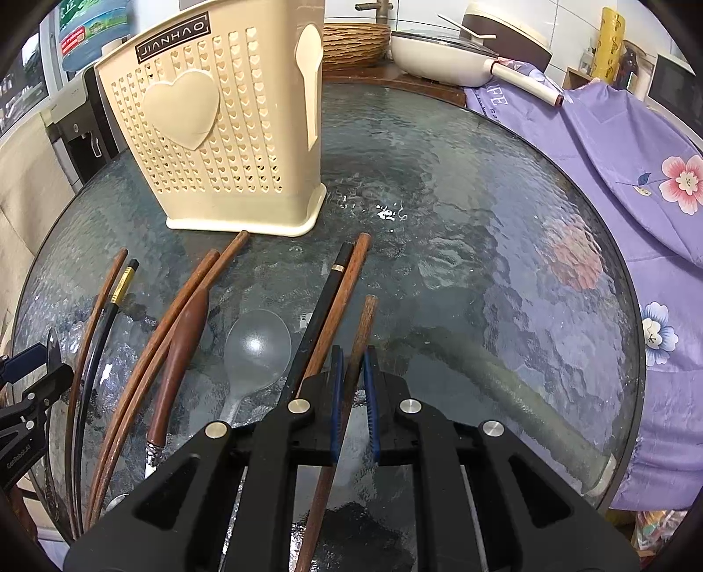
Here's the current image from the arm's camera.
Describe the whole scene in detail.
Several brown and black chopsticks lie on a round glass table, along with a spoon and a wooden-handled utensil, in front of a cream perforated holder with a heart on it. Dark gripper jaws reach in from the bottom, with one chopstick between them. Behind the table are a white pan with a lid, a woven basket and a purple cloth with flowers.

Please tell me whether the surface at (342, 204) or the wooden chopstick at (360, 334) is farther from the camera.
The surface at (342, 204).

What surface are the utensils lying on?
A round, textured glass tabletop

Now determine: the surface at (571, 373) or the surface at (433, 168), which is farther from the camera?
The surface at (433, 168).

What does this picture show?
A robot gripper is positioned around a wooden chopstick on a glass table scattered with utensils, near a cream-coloured utensil holder.

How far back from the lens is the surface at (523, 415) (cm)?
About 11.2 centimetres.

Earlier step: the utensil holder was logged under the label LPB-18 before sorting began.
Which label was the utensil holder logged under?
LPB-18

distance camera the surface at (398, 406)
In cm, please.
About 7.6 centimetres.

